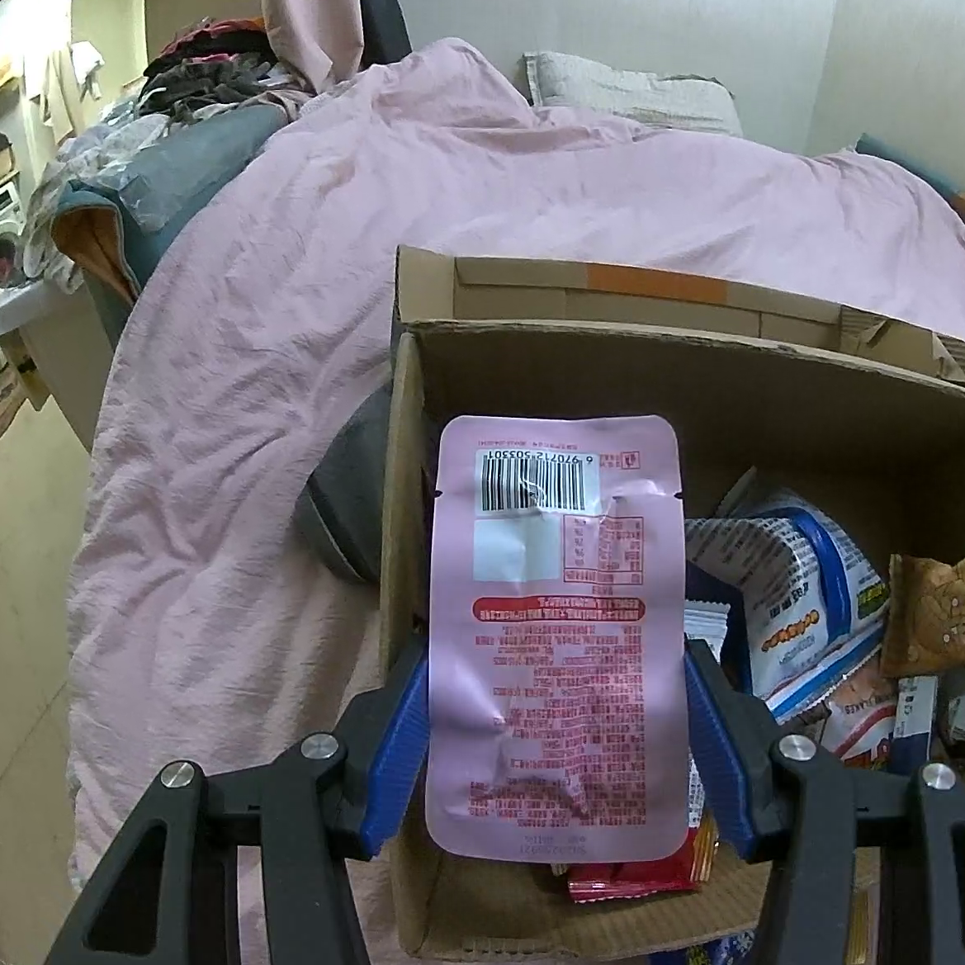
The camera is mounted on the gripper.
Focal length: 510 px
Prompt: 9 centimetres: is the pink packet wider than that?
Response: No.

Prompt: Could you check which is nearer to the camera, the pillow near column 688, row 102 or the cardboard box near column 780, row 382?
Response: The cardboard box.

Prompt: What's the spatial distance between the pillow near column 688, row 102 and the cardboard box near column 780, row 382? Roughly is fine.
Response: Around 144 centimetres.

